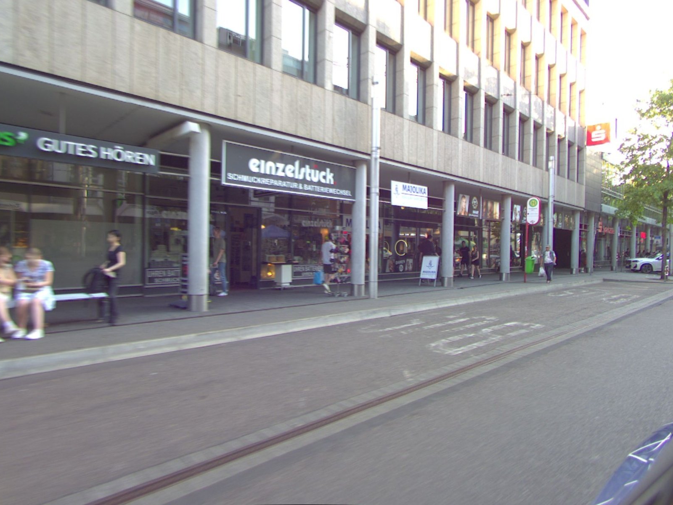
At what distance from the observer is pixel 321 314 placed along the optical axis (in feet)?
26.6

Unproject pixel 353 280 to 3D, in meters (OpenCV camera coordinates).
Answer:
(0.46, 0.79, 12.23)

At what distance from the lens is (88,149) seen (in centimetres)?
694

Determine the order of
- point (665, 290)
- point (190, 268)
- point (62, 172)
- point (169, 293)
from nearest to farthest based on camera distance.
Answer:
point (190, 268) < point (62, 172) < point (169, 293) < point (665, 290)

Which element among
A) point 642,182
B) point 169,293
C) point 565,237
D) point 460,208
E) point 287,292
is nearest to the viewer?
point 169,293

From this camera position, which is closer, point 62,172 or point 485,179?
point 62,172

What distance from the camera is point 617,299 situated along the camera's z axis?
14.0m

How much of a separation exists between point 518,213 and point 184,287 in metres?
16.5

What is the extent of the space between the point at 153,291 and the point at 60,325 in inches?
169

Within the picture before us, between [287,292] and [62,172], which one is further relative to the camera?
[287,292]

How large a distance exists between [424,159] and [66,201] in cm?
1111

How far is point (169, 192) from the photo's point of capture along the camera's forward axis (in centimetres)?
1368

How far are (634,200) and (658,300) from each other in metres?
14.3

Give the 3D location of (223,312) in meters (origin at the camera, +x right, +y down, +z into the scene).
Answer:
(-2.34, 1.20, 8.48)

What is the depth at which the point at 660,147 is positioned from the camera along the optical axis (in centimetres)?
2502

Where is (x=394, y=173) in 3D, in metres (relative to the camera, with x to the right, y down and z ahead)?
(2.01, -2.67, 14.77)

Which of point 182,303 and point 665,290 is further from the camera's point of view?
point 665,290

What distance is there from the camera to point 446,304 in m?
11.2

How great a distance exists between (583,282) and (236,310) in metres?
16.8

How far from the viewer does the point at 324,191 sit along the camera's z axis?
36.8 feet

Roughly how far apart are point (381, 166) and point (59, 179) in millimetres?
9018

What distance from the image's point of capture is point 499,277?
19988 mm

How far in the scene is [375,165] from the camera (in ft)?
37.8
